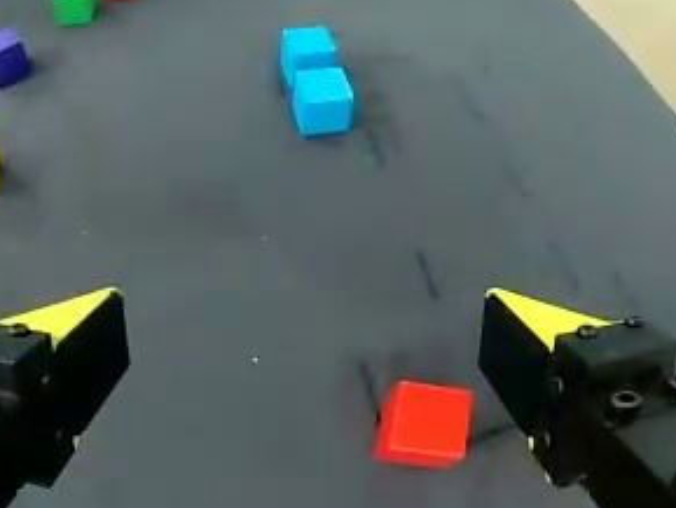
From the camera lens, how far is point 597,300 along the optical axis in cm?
25.5

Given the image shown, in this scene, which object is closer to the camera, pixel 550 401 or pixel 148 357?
pixel 550 401

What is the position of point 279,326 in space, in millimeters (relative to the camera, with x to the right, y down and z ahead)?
(-27, 35, 231)

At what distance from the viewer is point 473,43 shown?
37.5 centimetres

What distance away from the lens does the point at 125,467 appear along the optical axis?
0.607 ft

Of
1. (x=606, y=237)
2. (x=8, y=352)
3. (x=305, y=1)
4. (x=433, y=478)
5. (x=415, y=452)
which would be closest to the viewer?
(x=8, y=352)

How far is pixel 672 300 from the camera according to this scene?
0.26 metres

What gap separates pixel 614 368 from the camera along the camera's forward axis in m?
0.07

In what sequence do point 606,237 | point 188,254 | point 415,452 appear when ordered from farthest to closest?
point 606,237 > point 188,254 > point 415,452

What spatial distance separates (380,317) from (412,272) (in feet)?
0.10

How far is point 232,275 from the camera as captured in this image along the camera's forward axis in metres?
0.24

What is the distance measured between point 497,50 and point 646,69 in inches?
76.94

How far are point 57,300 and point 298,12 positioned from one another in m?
0.29

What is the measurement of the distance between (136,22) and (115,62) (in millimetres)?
54

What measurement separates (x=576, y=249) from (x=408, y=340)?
121 millimetres

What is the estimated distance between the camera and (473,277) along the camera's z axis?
257 millimetres

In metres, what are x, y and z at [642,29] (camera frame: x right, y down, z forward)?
(1.564, -1.020, 1.960)

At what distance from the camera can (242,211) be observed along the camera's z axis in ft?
0.86

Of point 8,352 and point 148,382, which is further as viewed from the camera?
point 148,382

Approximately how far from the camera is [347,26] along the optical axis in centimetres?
36.7

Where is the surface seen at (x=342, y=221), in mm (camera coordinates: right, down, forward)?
(2, -18, 267)

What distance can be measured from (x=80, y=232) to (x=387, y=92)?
0.22m

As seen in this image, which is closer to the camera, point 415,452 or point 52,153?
point 415,452
